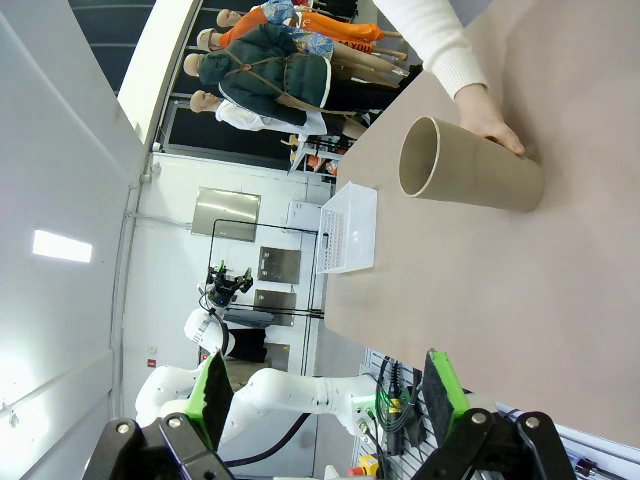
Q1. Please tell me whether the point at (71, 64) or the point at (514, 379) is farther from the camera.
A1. The point at (71, 64) is more distant.

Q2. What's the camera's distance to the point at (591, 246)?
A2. Estimated at 0.9 ft.

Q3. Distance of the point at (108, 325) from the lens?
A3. Roughly 10.9 ft from the viewpoint.

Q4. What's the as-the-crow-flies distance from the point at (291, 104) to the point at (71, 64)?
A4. Just about 5.1 ft.

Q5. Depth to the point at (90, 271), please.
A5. 9.2 ft from the camera.

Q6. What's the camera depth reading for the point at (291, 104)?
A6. Close to 6.9 ft.

